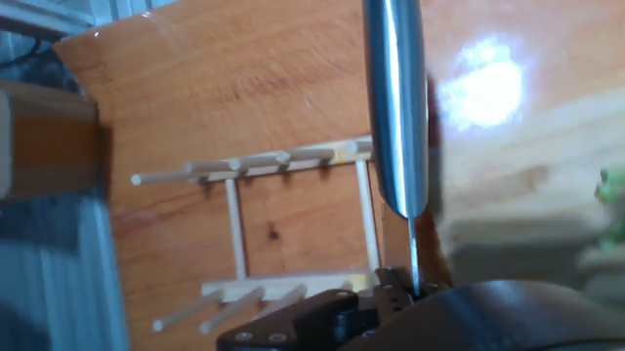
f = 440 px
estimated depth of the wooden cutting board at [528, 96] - 13.7 inches.
